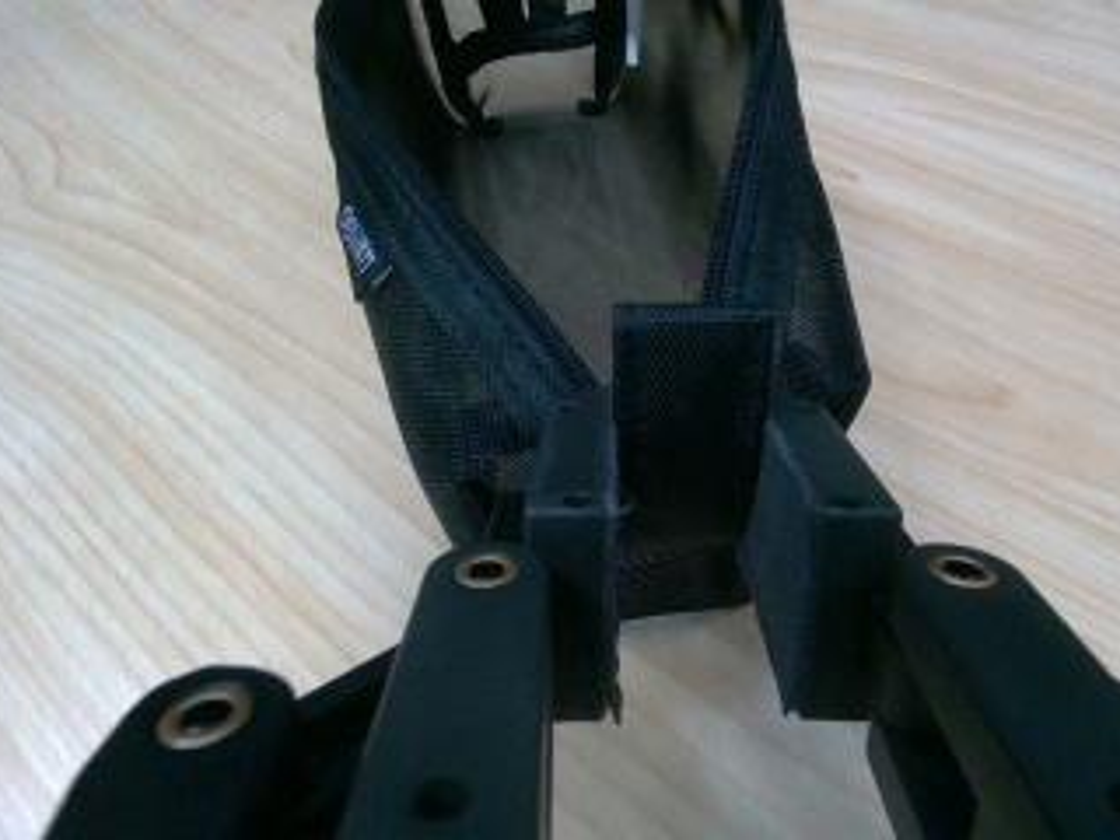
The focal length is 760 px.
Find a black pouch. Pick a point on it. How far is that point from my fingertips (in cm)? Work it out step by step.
Where the fingertips would meet: pixel (664, 463), depth ~ 11.2 cm
Black pouch: pixel (593, 243), depth ~ 22.4 cm
Ahead = object depth - fingertip depth = 22.4 - 11.2 = 11.2 cm
Right of the fingertips ~ -1.2 cm
Down from the fingertips ~ -5.8 cm
Distance = sqrt(ahead**2 + right**2 + down**2) = sqrt(11.2**2 + (-1.2)**2 + (-5.8)**2) = 12.7 cm
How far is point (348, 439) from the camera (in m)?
0.186
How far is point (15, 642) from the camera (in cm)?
15.6
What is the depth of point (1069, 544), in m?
0.160
